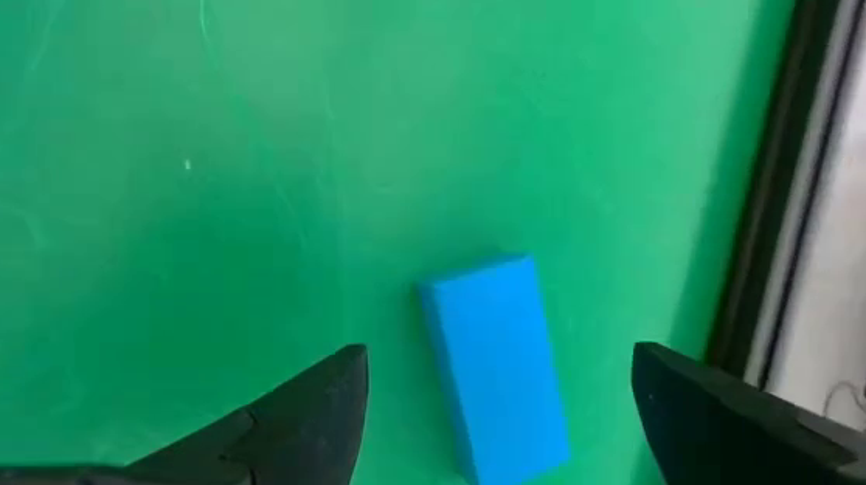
How far apart are the fingertips and the blue bar seen at (497, 372) in centimetres? Roughly is fine. Write numbers in words.
Answer: Two centimetres
